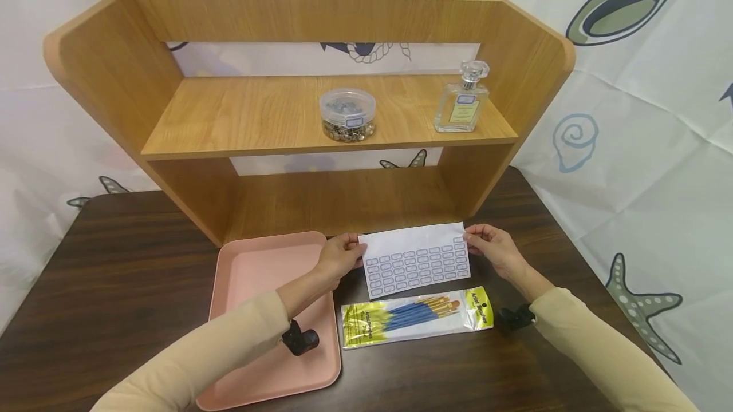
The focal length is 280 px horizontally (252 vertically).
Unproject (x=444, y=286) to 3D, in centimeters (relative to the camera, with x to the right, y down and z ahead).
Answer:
(13.0, 16.5, 51.3)

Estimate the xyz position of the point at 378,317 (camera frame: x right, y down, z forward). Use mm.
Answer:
(6, 204, 458)

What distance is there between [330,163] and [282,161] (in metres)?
0.105

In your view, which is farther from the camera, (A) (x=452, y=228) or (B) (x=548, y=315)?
(A) (x=452, y=228)

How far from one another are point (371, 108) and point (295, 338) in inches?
12.82

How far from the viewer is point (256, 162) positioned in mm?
609

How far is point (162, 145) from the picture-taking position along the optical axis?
32.6 cm

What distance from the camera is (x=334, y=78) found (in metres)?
0.456

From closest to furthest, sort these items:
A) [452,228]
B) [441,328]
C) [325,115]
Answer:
1. [325,115]
2. [441,328]
3. [452,228]

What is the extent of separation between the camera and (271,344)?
311mm

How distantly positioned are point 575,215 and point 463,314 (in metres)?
0.357

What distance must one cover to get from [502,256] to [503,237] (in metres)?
0.053

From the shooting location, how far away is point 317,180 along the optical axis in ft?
2.082

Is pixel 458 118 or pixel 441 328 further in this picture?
pixel 441 328

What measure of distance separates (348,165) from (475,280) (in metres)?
0.388

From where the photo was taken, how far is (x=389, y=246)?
485 millimetres

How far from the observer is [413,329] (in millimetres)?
446

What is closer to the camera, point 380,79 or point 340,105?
point 340,105

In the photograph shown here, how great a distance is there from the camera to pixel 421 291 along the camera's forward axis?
1.642 feet

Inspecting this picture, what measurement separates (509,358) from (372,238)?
29.9 cm

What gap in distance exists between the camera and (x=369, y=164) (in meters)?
0.669

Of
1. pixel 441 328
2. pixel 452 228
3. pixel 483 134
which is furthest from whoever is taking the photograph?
pixel 452 228

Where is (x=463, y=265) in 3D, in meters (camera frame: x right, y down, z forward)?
(0.167, 0.123, 0.517)
